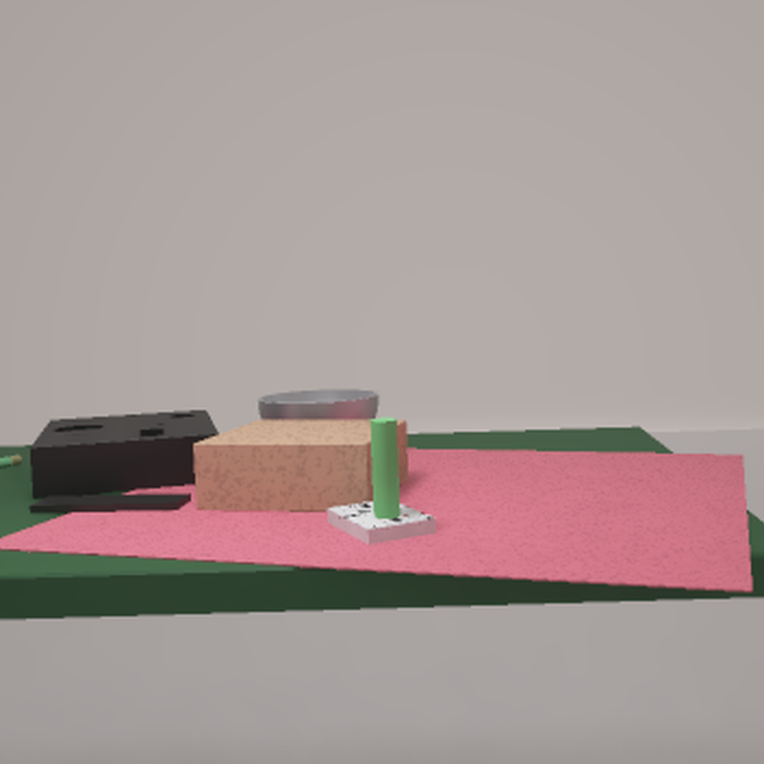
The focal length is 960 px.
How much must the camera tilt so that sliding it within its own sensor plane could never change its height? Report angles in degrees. 84°.
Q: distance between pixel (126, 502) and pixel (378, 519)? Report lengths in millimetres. 232 millimeters.
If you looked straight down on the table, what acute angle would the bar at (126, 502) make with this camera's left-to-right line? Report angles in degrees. 7°.
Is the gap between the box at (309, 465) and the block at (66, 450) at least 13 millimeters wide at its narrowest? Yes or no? Yes.
